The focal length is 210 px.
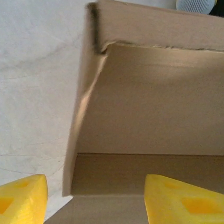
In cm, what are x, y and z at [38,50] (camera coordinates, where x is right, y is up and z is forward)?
(-9.2, 7.6, 24.8)

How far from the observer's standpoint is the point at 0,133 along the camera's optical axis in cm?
24.9

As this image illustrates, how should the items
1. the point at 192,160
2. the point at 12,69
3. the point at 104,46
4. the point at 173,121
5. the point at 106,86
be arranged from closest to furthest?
the point at 104,46, the point at 106,86, the point at 173,121, the point at 192,160, the point at 12,69

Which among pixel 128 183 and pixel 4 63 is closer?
pixel 128 183

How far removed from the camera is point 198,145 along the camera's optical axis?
0.21 meters

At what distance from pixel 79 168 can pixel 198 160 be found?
12.2 cm

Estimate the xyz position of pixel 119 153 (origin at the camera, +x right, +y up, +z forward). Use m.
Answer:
(0.007, -0.040, 0.200)

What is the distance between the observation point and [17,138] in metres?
0.26

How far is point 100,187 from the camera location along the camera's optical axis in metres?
0.18

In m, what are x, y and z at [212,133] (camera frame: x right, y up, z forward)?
(0.090, -0.019, 0.193)

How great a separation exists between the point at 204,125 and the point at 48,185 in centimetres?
21.6

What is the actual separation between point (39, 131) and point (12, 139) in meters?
0.03

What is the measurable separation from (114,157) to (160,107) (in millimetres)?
71

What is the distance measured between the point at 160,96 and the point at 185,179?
100 millimetres

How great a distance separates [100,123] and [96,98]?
0.03 meters

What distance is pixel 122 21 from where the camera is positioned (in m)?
0.08

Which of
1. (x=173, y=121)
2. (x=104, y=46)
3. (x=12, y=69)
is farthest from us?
(x=12, y=69)

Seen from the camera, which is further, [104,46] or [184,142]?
[184,142]

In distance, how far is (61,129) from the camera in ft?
0.91

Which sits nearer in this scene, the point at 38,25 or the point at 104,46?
the point at 104,46

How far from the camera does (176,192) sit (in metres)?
0.07

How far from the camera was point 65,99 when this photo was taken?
0.27 metres

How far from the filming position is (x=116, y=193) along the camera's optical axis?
0.18 m
